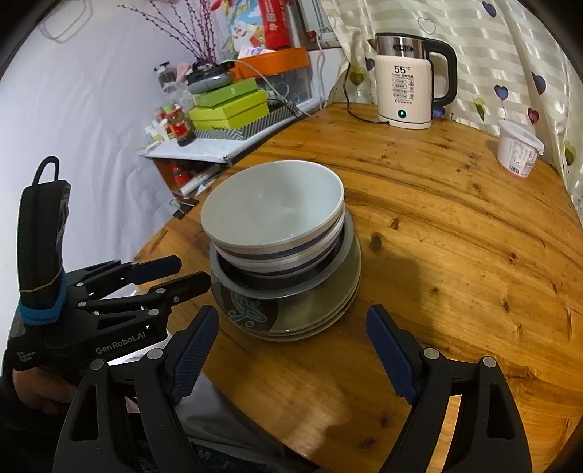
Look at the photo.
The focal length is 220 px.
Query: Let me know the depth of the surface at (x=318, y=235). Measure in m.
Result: 0.140 m
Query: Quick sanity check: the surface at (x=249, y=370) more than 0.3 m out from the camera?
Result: Nope
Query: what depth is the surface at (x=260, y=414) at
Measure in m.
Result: 0.150 m
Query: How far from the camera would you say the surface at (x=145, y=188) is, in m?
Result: 0.946 m
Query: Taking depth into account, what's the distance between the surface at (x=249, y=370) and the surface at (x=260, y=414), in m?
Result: 0.044 m
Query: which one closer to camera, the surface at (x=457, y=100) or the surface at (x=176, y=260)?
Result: The surface at (x=176, y=260)
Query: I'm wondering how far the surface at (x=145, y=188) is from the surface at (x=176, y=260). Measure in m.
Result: 1.028 m
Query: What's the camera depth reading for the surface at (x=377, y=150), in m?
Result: 0.367 m
